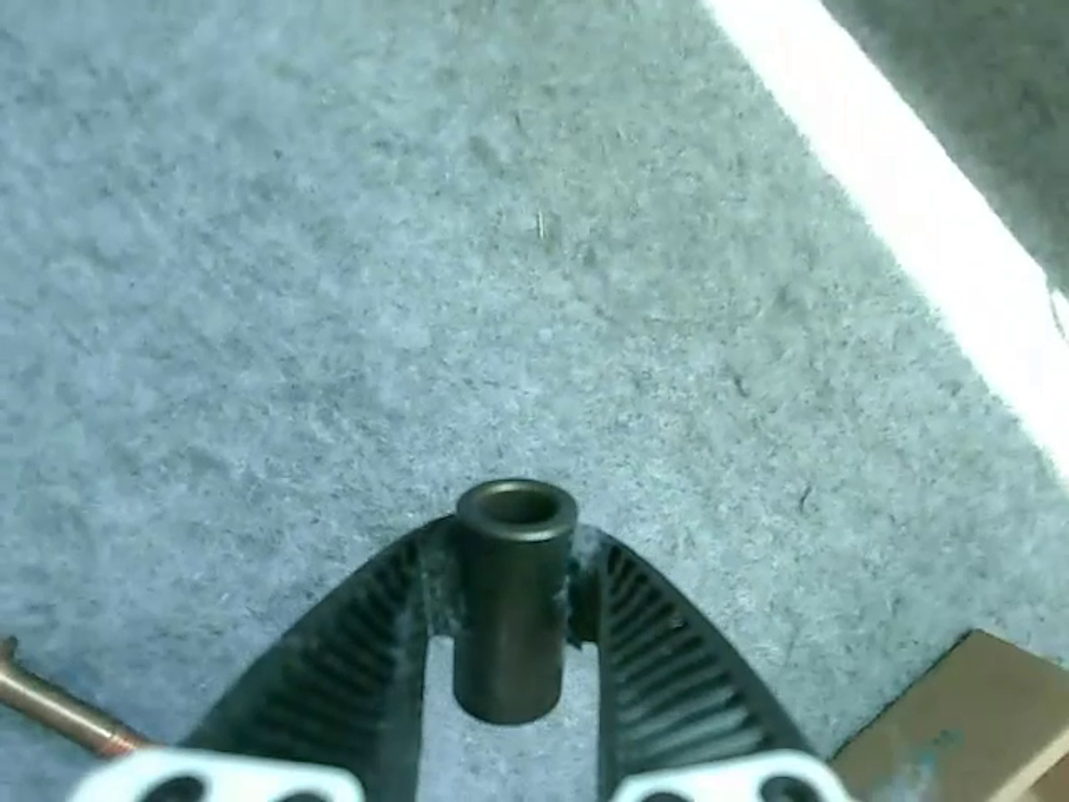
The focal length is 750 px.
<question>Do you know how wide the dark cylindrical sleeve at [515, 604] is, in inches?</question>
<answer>0.7 in.</answer>
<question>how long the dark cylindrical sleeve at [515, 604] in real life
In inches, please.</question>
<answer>1.5 in.</answer>
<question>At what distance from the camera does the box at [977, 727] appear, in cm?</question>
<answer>21.2 cm.</answer>
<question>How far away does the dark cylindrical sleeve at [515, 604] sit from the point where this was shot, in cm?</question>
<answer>11.4 cm.</answer>
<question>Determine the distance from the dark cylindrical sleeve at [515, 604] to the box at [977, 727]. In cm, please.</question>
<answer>17.0 cm.</answer>
